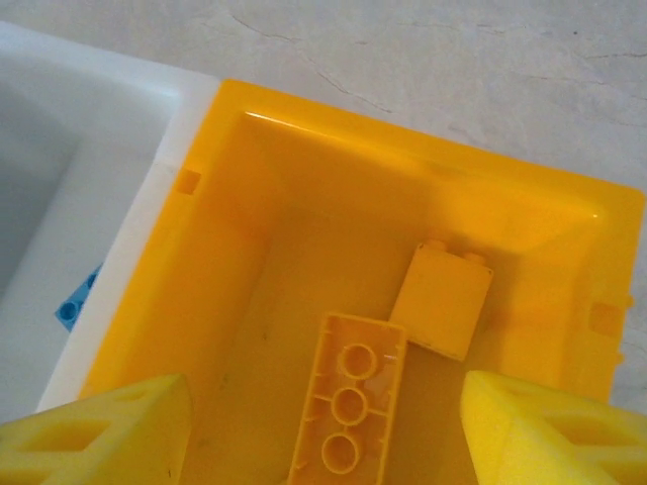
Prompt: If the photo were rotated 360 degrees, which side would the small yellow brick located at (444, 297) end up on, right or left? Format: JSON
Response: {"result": "right"}

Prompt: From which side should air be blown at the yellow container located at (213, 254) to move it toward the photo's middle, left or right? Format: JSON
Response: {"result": "left"}

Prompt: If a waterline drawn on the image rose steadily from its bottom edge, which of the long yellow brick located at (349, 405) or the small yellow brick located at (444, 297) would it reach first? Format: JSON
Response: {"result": "the long yellow brick"}

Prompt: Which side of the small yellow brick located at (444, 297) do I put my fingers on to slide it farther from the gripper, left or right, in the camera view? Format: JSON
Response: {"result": "left"}

